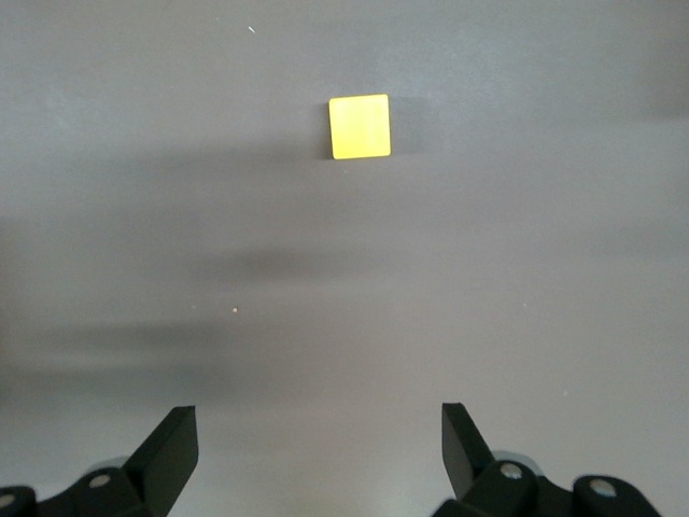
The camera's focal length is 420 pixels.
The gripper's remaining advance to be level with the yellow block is 202 mm.
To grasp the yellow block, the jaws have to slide right.
